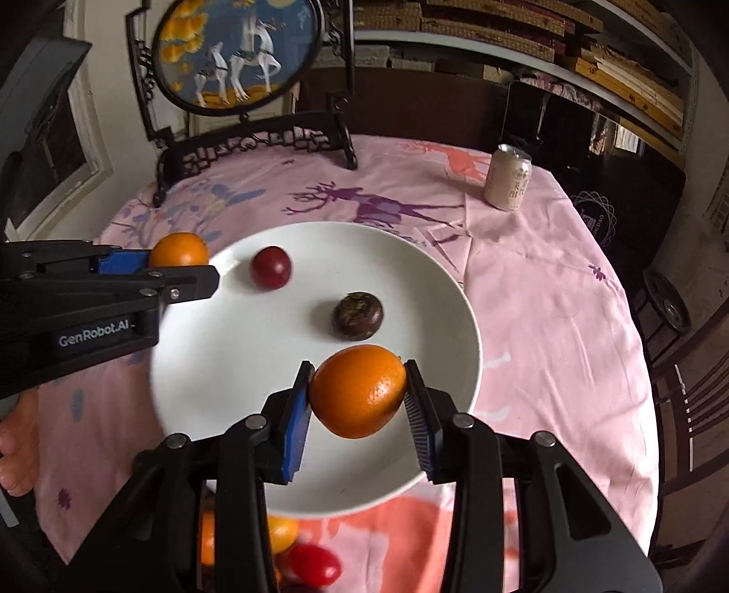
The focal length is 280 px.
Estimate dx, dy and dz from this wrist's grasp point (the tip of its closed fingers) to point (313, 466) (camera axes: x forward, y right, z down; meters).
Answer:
(0.029, -0.032, 0.074)

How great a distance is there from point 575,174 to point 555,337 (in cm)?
102.2

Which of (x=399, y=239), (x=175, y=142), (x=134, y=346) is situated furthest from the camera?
(x=175, y=142)

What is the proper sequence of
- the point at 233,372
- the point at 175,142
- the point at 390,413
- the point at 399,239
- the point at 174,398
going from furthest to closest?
the point at 175,142 → the point at 399,239 → the point at 233,372 → the point at 174,398 → the point at 390,413

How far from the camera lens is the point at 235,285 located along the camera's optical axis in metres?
0.25

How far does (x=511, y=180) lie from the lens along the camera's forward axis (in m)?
0.33

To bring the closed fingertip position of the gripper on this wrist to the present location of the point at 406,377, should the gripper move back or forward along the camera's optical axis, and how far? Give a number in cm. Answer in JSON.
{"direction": "back", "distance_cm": 2.2}

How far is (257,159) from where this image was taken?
1.586 feet

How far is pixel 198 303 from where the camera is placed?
0.744 ft

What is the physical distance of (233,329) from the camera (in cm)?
22.8

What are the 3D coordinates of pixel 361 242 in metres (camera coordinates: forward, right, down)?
(0.272, 0.000, -0.054)

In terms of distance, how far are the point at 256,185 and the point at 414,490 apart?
1.469 ft

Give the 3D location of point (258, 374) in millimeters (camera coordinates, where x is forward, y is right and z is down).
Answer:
(203, -80, 60)

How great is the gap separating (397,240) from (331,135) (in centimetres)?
33.4

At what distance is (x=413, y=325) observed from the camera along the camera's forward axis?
0.23 meters

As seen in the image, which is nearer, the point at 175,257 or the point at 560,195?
the point at 175,257

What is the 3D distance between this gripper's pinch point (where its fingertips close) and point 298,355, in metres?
0.10

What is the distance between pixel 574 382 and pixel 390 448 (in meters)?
0.17

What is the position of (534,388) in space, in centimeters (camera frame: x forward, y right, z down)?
(19.2, 14.4, 7.5)

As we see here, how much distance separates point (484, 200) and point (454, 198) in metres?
0.05

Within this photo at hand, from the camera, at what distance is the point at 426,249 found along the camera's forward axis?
0.29 metres

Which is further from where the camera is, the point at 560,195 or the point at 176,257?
the point at 560,195

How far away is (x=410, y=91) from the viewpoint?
847 millimetres

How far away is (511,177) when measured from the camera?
1.069ft

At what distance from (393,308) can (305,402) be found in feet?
0.51

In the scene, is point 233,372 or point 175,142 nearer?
point 233,372

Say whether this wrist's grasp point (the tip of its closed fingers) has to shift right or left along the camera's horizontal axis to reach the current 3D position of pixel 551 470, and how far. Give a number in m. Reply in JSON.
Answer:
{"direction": "right", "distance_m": 0.047}
